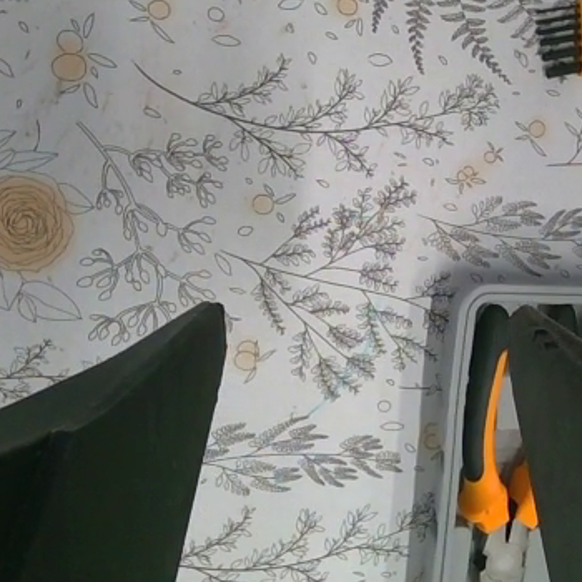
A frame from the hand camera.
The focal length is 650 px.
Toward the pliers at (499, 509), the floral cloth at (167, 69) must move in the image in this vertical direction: down.
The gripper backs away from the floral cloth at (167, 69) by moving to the right.
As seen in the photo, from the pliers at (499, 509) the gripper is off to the left.
